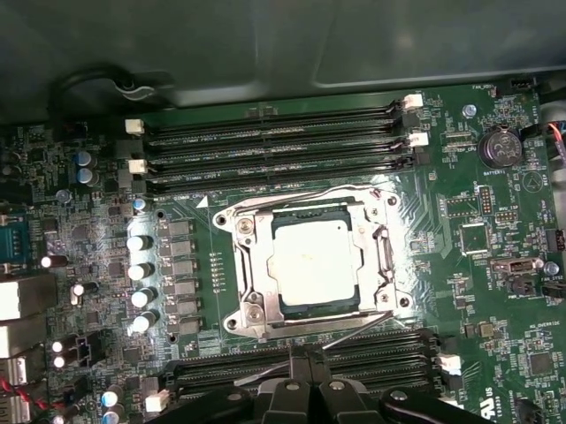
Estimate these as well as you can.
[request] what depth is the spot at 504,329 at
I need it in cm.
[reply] 19.4 cm.
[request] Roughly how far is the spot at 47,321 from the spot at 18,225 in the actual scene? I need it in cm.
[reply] 5.2 cm.
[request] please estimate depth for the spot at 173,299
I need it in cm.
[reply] 18.4 cm.
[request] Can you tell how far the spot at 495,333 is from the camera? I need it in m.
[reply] 0.193 m.
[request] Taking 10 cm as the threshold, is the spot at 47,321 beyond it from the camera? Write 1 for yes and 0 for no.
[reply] 1
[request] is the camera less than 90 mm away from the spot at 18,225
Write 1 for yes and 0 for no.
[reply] 0
